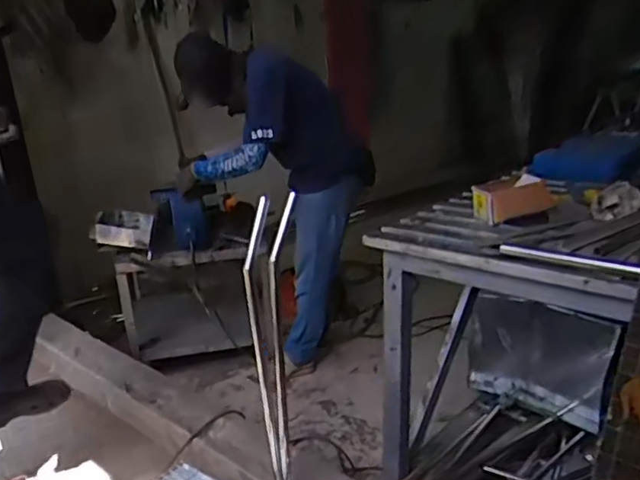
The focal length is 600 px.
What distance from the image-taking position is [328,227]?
2398mm

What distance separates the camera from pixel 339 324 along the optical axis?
2906 millimetres

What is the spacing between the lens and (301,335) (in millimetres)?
2510

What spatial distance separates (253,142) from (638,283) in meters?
1.32

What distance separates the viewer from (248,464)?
1.38 meters

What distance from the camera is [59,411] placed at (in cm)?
170.9

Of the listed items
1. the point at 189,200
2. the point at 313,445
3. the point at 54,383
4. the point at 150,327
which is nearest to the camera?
the point at 54,383

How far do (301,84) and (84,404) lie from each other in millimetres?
1393

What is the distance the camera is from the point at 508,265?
1211mm

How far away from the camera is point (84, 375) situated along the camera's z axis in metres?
1.75

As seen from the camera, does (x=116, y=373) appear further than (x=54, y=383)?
Yes

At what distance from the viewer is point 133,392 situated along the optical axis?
173.1cm

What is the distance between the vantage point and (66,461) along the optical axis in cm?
168.0

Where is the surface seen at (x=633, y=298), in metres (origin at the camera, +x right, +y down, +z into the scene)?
(0.514, 0.101, 1.054)

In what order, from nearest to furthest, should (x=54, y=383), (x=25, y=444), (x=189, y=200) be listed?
(x=54, y=383) < (x=25, y=444) < (x=189, y=200)

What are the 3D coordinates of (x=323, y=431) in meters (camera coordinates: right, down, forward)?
(0.009, 0.702, 2.153)

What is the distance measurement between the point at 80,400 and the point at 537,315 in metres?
1.40

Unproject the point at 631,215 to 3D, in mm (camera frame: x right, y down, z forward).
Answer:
(651, -46, 1360)

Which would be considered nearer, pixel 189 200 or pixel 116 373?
pixel 116 373

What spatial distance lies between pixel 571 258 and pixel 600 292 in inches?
2.96

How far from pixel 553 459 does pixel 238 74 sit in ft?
5.18

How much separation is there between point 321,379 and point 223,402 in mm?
460

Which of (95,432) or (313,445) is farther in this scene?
(313,445)
